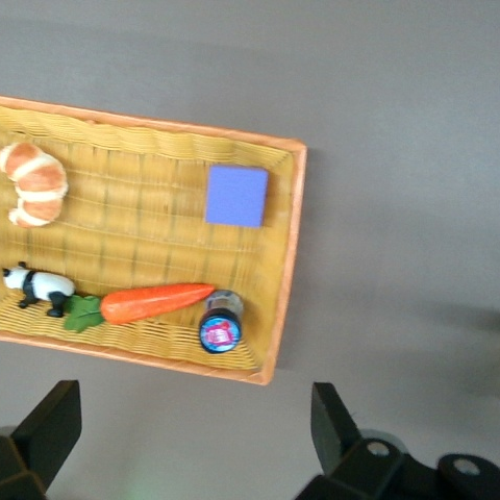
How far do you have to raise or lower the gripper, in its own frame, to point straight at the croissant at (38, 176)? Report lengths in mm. Move the gripper 124 millimeters up.
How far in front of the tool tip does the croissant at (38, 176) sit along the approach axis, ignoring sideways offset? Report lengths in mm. 299 millimeters from the fingertips.
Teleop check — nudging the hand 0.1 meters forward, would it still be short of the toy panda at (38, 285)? Yes.
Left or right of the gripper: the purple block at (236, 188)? Going by the photo, right.
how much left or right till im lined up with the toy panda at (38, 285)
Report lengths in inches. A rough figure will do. Just about 9 inches to the left.
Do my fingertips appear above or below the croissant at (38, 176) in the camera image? The fingertips appear below the croissant at (38, 176) in the camera image.
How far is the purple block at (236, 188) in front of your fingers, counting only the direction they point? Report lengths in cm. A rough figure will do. 27 centimeters forward.
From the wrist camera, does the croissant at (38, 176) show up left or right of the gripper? Confirmed: left.
